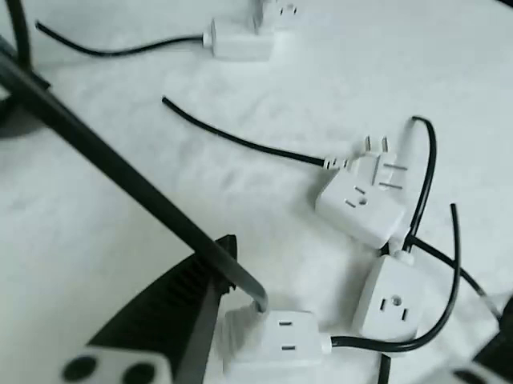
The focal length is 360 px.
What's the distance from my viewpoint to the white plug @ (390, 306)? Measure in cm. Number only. 19.5
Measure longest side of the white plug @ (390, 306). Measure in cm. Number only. 5.4
